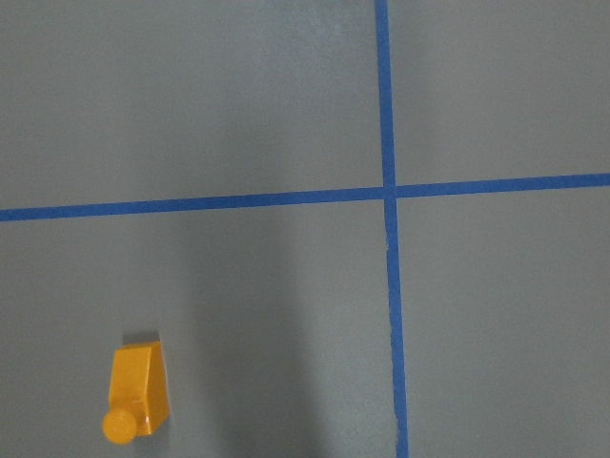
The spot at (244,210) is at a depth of 36.6 cm.
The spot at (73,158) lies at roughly 37.3 cm from the camera.
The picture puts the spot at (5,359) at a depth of 38.2 cm.
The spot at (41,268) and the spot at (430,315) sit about 33.1 cm from each other.
